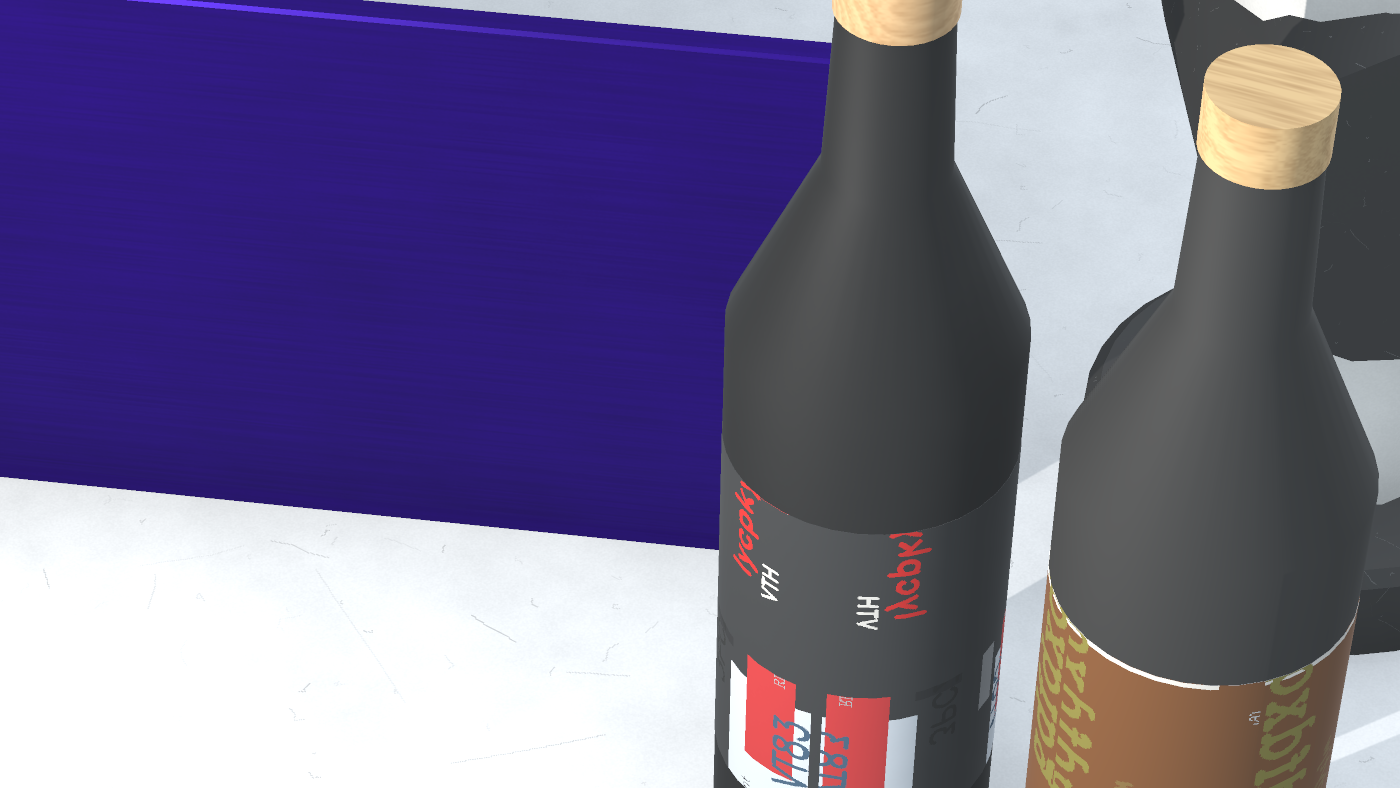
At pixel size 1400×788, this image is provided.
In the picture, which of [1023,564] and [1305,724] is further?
[1023,564]

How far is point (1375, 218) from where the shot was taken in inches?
41.84

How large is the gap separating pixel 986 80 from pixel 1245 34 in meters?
0.298

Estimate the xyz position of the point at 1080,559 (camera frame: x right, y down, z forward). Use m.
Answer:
(0.090, 0.039, 0.949)

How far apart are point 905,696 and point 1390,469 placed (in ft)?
0.659

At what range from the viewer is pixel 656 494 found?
3.853 feet

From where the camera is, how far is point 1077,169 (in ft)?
4.356

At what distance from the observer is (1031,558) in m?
1.193

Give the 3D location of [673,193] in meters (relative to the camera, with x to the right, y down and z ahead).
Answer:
(-0.007, -0.054, 1.077)

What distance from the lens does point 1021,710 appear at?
1147 mm

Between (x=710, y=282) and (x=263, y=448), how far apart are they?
0.530ft

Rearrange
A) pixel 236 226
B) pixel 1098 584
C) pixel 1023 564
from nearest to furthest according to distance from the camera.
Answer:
1. pixel 1098 584
2. pixel 236 226
3. pixel 1023 564

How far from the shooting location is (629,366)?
1.133 m

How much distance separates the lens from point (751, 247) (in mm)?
1089

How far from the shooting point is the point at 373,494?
1192 mm

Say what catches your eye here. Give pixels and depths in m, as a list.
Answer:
- laptop [386,254]: 1.110 m

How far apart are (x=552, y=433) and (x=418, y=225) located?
0.296ft

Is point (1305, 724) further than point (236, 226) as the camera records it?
No
